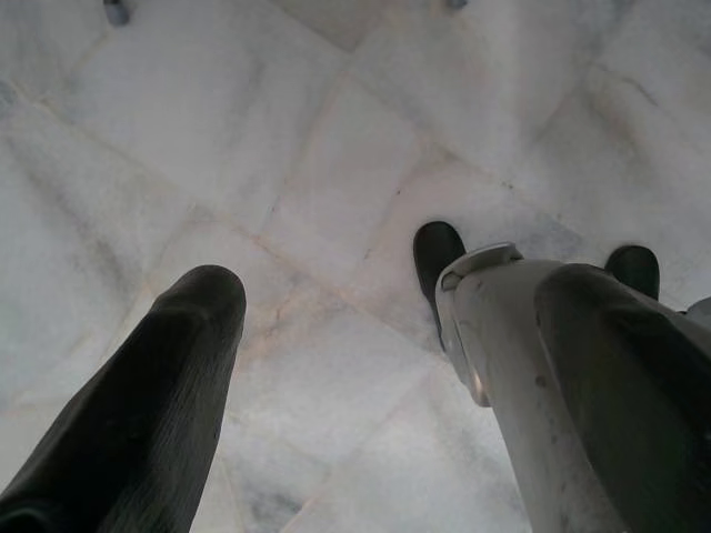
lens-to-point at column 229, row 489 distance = 0.64 meters
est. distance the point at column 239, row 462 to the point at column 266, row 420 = 0.07 meters
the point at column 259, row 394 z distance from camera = 0.63 meters
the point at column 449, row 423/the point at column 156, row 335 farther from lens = the point at column 449, row 423
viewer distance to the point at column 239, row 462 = 0.64 meters
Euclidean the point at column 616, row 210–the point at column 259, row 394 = 0.54 meters
